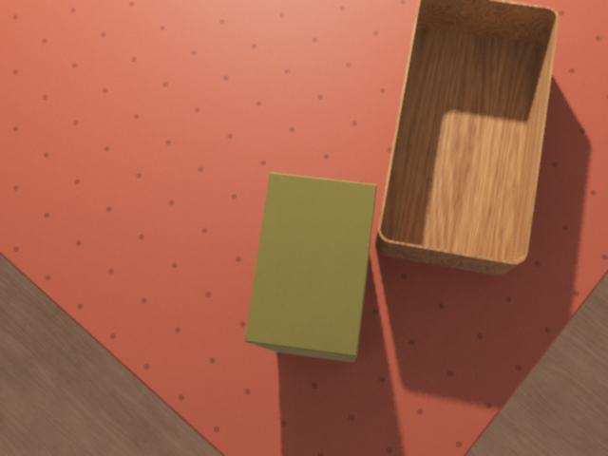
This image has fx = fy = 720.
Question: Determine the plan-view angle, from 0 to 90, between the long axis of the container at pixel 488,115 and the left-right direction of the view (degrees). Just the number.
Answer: 79

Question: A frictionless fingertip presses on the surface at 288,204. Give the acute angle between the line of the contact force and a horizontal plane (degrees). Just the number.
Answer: 90

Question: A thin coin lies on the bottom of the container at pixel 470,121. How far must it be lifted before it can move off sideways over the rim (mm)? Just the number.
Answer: 69

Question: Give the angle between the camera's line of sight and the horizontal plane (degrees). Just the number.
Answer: 78

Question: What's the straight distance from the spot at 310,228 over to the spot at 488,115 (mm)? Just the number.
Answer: 314

